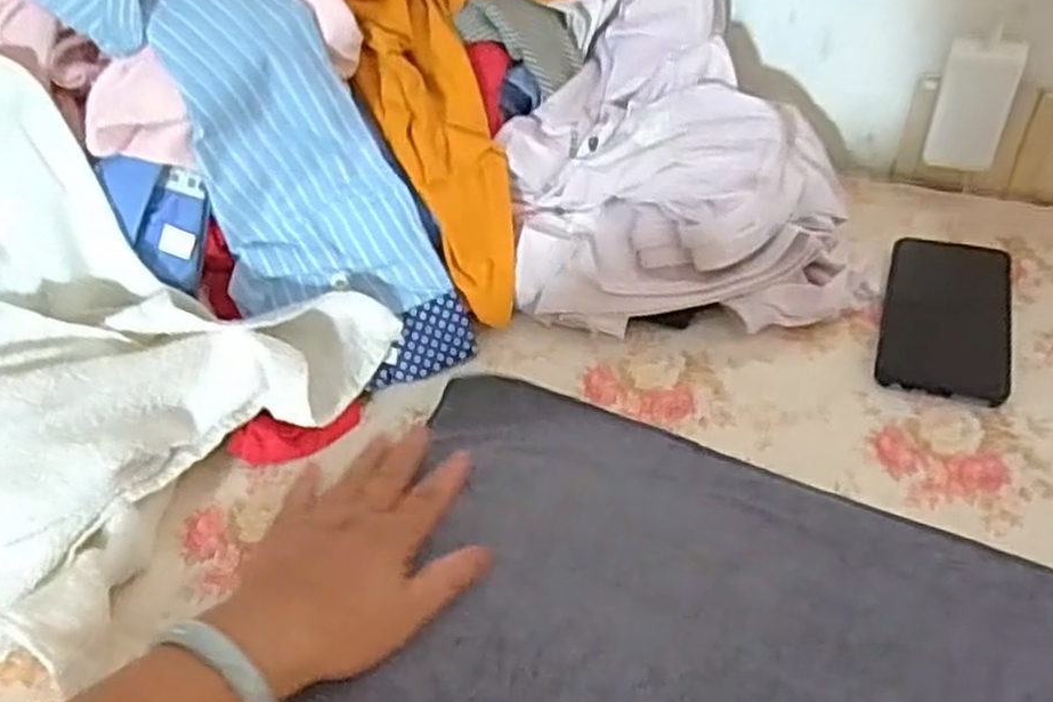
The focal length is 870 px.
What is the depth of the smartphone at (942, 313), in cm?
58.7
